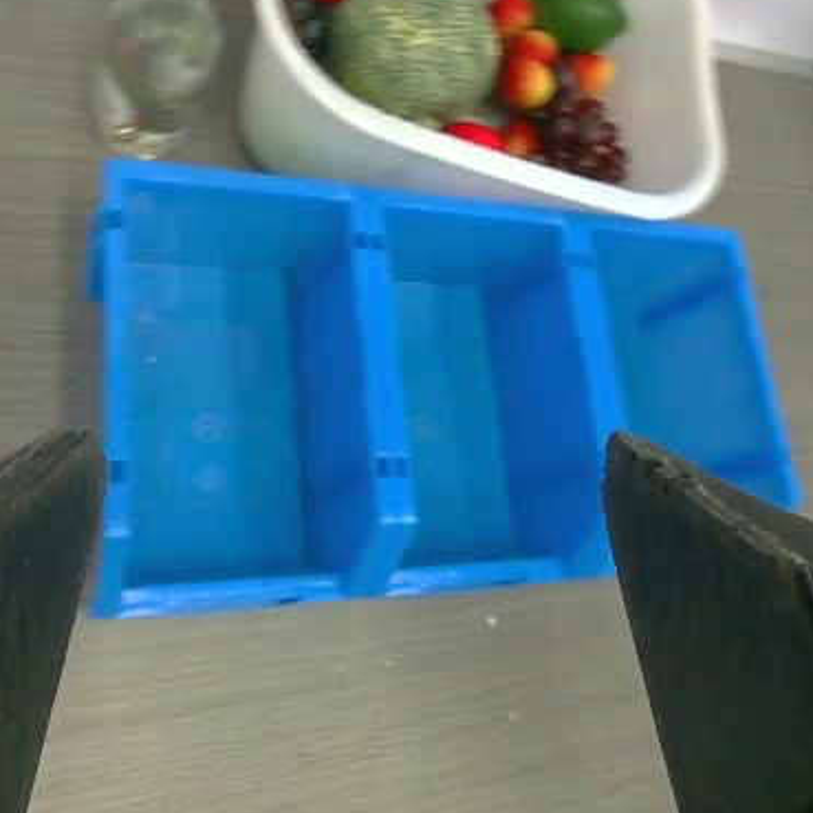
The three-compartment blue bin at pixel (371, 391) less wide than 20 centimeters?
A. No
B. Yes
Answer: A
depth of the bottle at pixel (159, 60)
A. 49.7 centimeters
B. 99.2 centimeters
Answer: A
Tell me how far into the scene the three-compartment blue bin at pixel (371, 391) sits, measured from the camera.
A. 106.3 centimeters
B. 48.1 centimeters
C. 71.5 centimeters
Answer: B
